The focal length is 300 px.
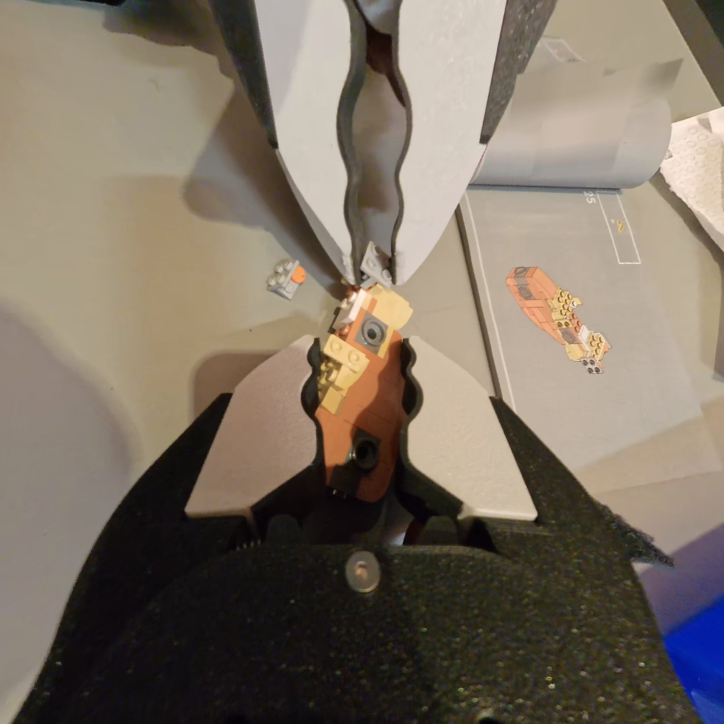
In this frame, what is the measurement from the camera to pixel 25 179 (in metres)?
0.146

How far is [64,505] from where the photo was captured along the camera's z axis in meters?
0.117

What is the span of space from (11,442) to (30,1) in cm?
24.3

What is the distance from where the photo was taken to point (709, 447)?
0.572ft

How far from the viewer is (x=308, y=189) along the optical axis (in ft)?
0.353

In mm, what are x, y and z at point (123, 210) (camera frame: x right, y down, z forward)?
(-118, -75, 150)

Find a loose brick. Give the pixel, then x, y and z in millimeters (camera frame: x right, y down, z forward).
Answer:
(283, 283), at (-37, -37, 143)

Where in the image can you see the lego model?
[364, 399]

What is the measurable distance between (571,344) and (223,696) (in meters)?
0.200

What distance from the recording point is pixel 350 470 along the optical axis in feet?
0.379

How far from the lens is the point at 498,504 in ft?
0.210

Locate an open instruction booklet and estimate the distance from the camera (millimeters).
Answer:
(588,353), 175 millimeters

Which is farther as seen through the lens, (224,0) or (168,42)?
(168,42)

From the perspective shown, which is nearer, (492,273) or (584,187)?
(492,273)

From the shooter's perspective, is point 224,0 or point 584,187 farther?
point 584,187

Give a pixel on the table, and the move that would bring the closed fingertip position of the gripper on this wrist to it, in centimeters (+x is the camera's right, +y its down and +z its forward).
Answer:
(78,196), offset (-13.8, -7.1, 0.4)

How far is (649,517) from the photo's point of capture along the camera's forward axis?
15.9cm

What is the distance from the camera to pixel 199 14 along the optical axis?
18.9cm

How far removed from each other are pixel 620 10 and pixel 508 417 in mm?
432

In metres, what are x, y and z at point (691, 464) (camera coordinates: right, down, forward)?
(0.183, 0.057, 0.169)

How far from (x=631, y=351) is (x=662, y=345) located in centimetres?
2.4
